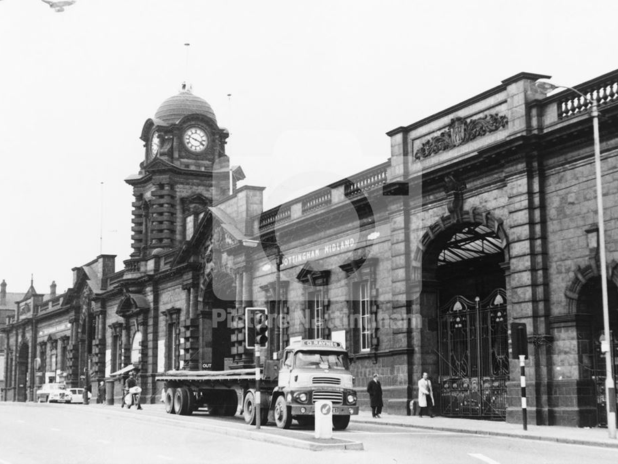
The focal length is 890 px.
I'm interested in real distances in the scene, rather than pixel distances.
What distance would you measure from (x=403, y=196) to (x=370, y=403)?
7557 millimetres

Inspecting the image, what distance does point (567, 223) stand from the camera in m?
25.5

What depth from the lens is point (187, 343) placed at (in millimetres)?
50128

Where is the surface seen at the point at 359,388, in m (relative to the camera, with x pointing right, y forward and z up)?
(1.97, 34.42, -6.09)

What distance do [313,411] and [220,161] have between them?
37.3 m

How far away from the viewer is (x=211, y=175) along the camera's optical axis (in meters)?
59.5

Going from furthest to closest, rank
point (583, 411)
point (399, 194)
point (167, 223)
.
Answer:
point (167, 223), point (399, 194), point (583, 411)

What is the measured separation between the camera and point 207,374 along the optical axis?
31.0 meters

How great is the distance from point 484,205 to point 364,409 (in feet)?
33.0

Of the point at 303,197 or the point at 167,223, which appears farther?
the point at 167,223

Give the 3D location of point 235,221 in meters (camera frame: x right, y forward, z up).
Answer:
(-3.73, 45.13, 0.52)

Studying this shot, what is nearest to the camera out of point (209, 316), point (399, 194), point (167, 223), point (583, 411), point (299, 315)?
point (583, 411)

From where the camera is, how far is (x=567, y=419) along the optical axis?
80.3 feet

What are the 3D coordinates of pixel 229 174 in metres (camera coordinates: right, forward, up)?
(-4.75, 53.05, 3.42)

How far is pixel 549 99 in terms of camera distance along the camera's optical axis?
26.4 m

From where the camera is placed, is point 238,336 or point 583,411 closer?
point 583,411

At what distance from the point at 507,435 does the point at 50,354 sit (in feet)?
210

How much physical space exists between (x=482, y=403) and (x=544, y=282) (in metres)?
5.66

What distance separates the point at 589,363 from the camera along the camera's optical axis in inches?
975

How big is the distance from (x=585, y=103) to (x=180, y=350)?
107 ft

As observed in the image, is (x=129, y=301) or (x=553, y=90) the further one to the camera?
(x=129, y=301)

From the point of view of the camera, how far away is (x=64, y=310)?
74.4m

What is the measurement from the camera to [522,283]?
26.4m
